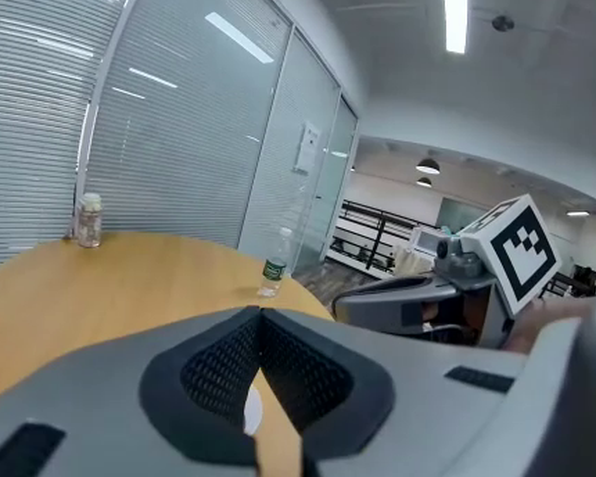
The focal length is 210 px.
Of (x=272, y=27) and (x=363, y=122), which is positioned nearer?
(x=272, y=27)

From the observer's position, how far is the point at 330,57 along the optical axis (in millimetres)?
1683

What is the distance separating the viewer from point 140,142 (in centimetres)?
69.8

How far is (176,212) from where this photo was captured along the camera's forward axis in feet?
3.288

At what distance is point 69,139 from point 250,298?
903 mm

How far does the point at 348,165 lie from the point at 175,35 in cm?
277.9

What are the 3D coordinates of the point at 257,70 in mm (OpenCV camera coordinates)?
(-227, -1078, 1068)

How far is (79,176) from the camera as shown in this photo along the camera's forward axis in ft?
1.755

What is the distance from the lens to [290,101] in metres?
1.455

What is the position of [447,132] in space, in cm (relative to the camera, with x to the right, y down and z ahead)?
(211.5, -136.9, 243.7)

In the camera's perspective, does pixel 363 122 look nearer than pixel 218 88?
No

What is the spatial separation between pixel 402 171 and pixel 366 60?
311.8 centimetres

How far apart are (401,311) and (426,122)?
341.0 cm

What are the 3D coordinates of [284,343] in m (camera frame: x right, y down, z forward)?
(-0.005, 0.046, 0.088)

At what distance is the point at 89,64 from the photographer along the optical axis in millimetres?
374

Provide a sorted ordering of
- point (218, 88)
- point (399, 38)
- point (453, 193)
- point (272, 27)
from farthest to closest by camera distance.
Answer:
point (453, 193) > point (399, 38) > point (272, 27) > point (218, 88)

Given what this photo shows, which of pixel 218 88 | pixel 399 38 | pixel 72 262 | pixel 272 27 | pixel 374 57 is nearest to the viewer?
pixel 72 262

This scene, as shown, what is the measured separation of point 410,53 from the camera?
2.262m

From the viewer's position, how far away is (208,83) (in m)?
0.848

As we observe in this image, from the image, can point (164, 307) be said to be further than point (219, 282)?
No

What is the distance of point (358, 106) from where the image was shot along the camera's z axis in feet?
8.528

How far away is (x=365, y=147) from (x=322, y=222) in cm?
349.5

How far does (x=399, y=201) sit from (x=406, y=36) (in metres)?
3.879
